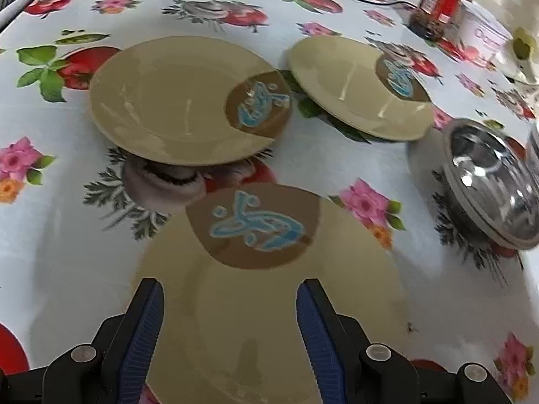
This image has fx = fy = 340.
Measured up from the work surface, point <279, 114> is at 19 millimetres.
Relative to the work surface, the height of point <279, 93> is 18 millimetres.
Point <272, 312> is 0 millimetres above the work surface.
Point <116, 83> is 16 millimetres above the work surface.
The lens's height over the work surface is 173 millimetres.
